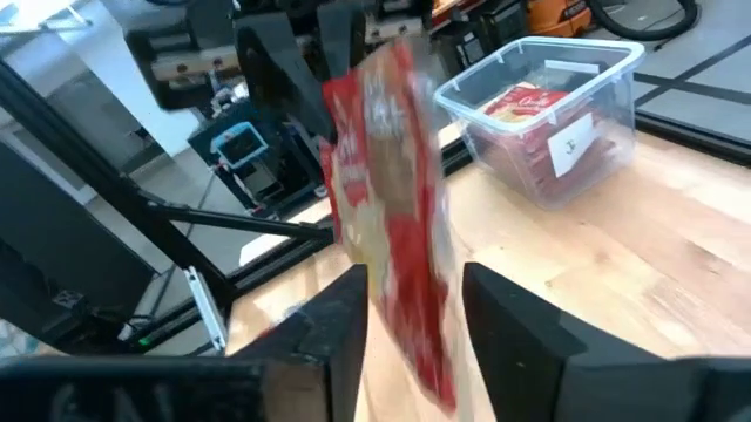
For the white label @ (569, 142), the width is 6.2 cm.
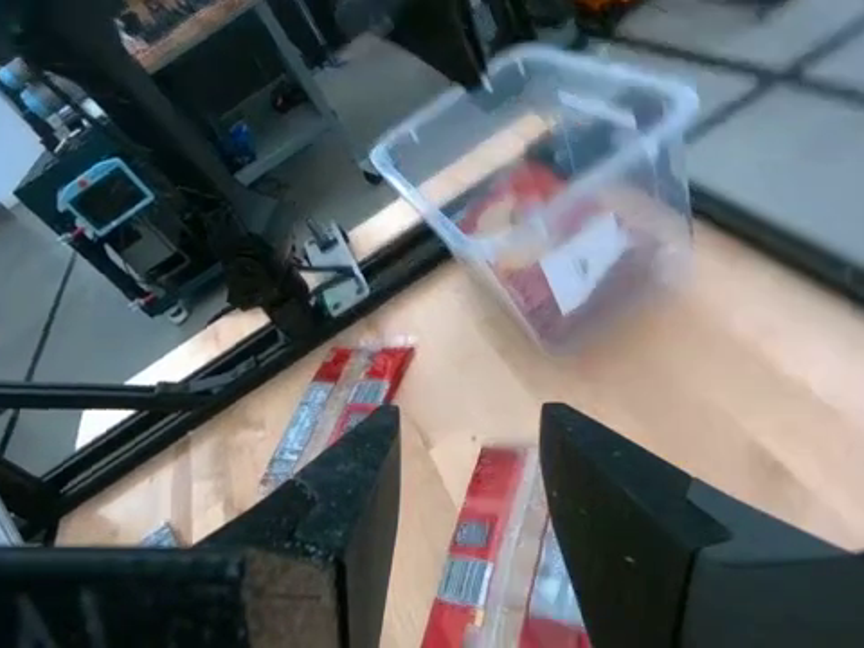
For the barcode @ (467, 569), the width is 3.0 cm.
